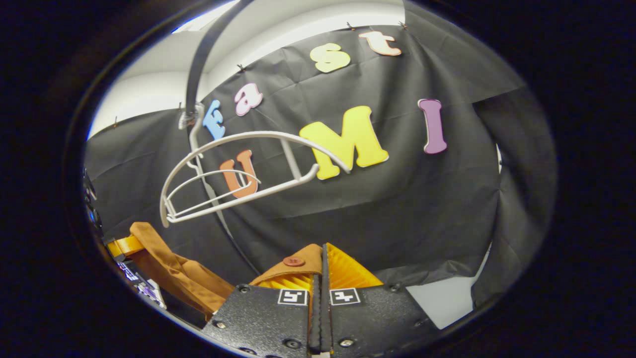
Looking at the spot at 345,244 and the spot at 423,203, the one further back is the spot at 345,244.
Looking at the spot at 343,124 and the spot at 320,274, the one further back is the spot at 343,124.
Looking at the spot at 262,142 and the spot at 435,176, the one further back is the spot at 262,142.
